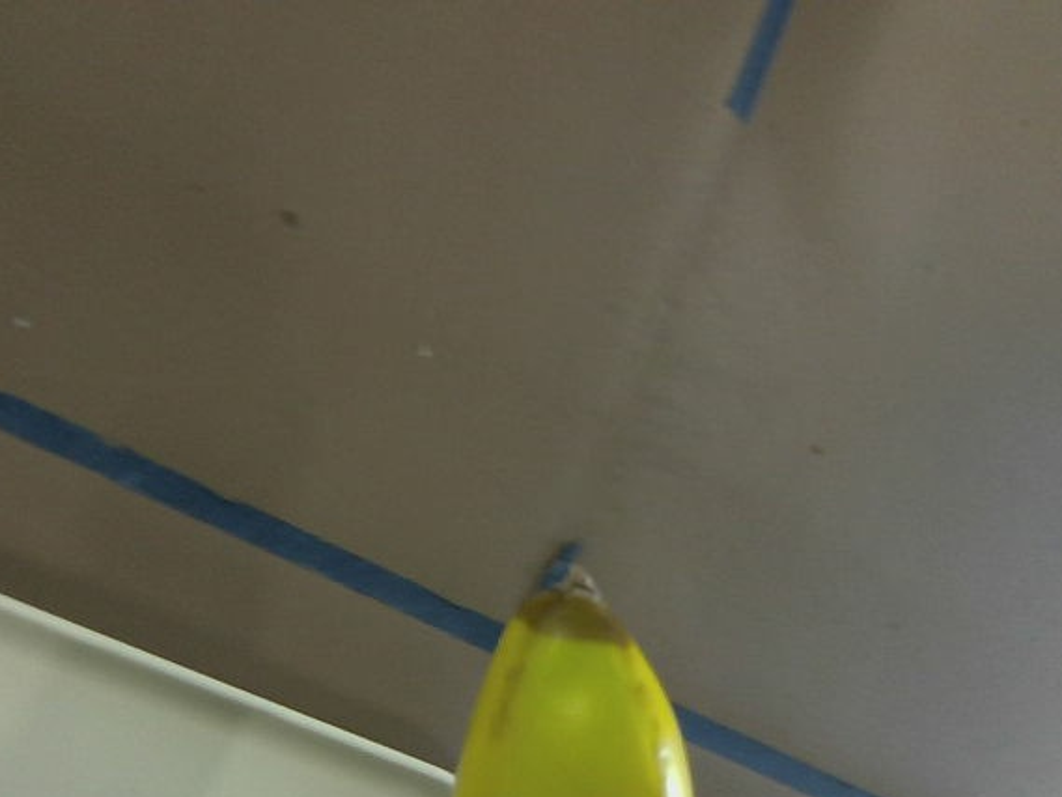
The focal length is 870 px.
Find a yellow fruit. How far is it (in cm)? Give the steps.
Location: (573, 783)
Edges: (469, 731), (678, 731)
Size in pixels = 678 − 469 = 209 px
True size ≈ 3.3 cm
Distance from the camera = focal length × true size ÷ size in pixels = 870 × 3.3 ÷ 209 = 13.7 cm
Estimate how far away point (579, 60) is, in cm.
29.3
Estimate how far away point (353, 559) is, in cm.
26.2
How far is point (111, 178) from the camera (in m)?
0.244
